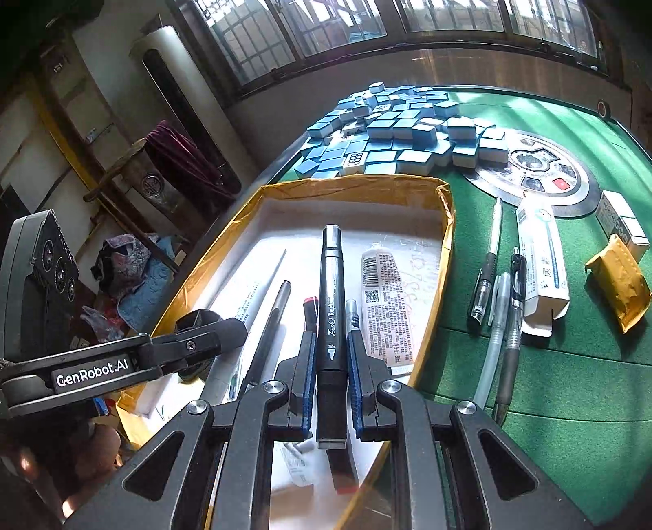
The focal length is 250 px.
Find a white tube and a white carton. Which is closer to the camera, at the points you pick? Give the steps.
White tube: at (385, 302), depth: about 17.3 cm
White carton: at (542, 261), depth: about 14.1 cm
Depths: 14.1 < 17.3
Closer: white carton
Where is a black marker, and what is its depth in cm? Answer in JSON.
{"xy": [331, 302], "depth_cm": 13.3}
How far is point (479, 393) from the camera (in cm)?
12.4
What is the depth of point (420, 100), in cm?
36.1
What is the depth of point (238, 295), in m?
0.248
